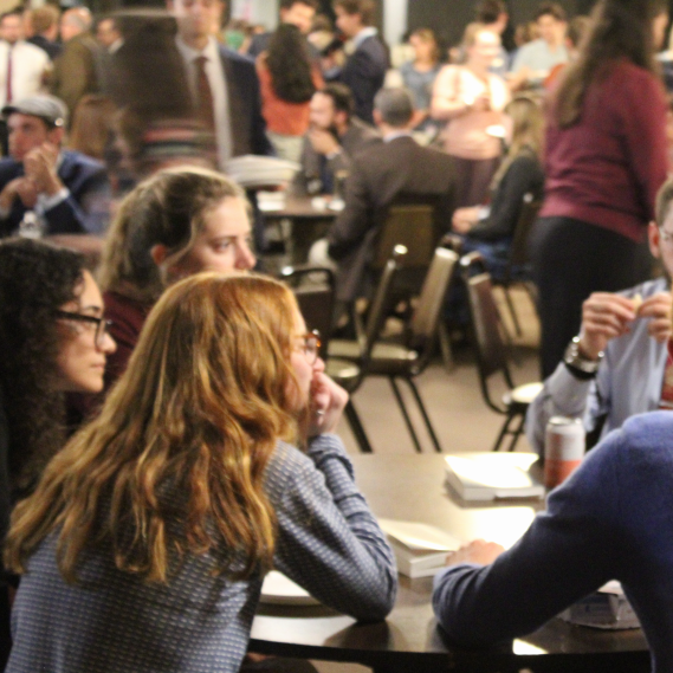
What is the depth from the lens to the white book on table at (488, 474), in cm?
478.7
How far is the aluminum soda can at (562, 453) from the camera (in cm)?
446.9
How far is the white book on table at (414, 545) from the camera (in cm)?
391.7
